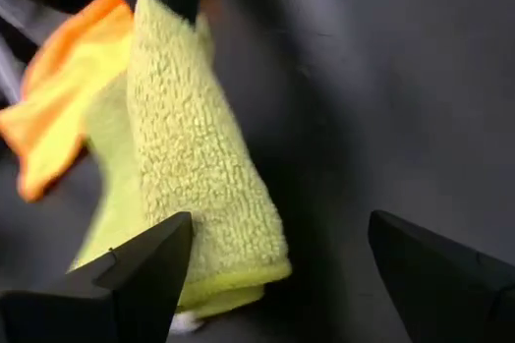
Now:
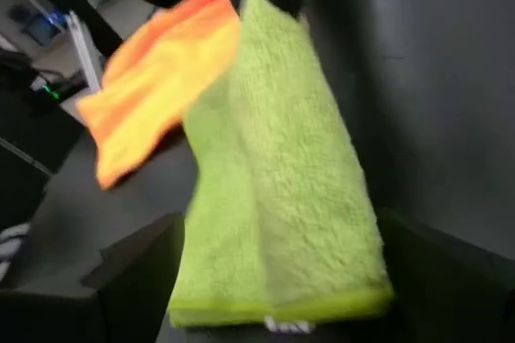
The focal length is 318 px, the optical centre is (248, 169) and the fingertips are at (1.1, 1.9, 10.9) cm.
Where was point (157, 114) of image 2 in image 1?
[79, 120]
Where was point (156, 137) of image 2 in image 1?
[78, 143]
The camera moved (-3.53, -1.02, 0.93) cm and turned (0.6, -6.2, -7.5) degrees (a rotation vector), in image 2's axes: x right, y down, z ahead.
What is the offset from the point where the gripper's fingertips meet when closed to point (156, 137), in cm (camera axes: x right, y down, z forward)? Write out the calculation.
Match in image 1: (78, 143)
Lens distortion: small, but the parallax is too slight for a reliable depth
Estimated depth ~ 30.2 cm
Right of the camera = (x - centre x) * depth / focal length = (156 - 248) * 30.2 / 318 = -8.7 cm
Down from the camera = (y - centre y) * depth / focal length = (137 - 169) * 30.2 / 318 = -3.0 cm
From the fingertips = (right, down, depth) - fingertips = (-8.7, -3.0, 30.2) - (1.1, 1.9, 10.9) = (-9.8, -4.9, 19.3) cm
If I closed now, would that point be between the fingertips? no
